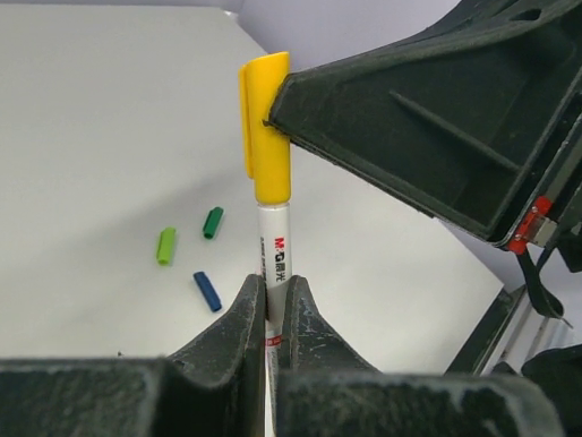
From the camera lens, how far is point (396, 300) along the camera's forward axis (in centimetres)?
53.9

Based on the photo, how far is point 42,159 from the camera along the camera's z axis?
45.1 cm

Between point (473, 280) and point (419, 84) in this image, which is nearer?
point (419, 84)

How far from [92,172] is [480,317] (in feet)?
1.683

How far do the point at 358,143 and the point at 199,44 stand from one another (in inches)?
26.43

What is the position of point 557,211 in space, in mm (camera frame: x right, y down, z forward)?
(87, -2, 142)

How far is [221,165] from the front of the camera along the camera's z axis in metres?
0.559

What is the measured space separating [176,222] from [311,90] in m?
0.374

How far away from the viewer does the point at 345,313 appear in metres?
0.490

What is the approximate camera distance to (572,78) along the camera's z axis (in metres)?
0.135

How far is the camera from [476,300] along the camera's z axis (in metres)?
0.607

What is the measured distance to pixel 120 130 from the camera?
0.523m

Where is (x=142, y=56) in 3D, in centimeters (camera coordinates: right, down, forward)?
(-21.1, -23.0, 64.0)

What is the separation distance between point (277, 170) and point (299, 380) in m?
0.098

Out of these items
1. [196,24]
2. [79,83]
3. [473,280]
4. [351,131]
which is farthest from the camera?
[196,24]

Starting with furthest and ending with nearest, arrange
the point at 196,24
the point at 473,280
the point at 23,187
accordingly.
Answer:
the point at 196,24, the point at 473,280, the point at 23,187

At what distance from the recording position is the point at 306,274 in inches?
19.77

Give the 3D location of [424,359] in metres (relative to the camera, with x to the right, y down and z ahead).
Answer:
(0.151, 0.161, 0.495)

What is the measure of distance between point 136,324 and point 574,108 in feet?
1.158

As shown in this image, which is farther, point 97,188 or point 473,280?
point 473,280

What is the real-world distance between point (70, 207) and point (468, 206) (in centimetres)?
39.1

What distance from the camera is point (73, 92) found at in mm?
531

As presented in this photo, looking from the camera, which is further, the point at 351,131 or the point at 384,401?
the point at 351,131
